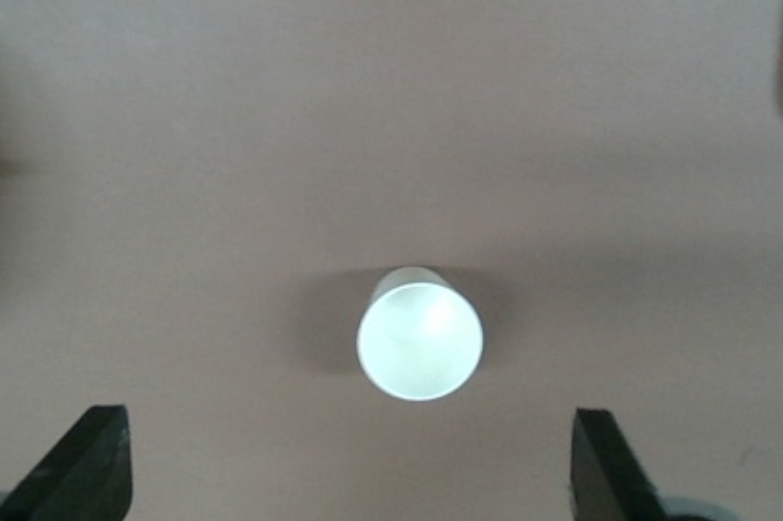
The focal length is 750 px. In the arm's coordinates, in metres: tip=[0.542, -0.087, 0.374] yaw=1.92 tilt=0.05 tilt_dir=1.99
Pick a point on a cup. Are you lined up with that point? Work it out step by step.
Cup: pixel (421, 337)
Where the gripper would land: (358, 207)
Error right in the image: about 0.038 m
Error up in the image: about -0.071 m
Image right, in the arm's axes = (cos(yaw), sin(yaw)) = (cos(1.92), sin(1.92)) = (-0.342, 0.940)
Image up, in the arm's axes = (-sin(yaw), cos(yaw)) = (-0.940, -0.342)
Move = error right * image right + error up * image up = 0.038 * (-0.342, 0.940) + (-0.071) * (-0.940, -0.342) = (0.054, 0.060) m
Goal = tip + move = (0.542, -0.087) + (0.054, 0.060) = (0.596, -0.027) m
Length of the move = sqrt(0.054^2 + 0.060^2) = 0.081 m
Lined up (within 0.02 m)? 0.081 >= 0.02, so no
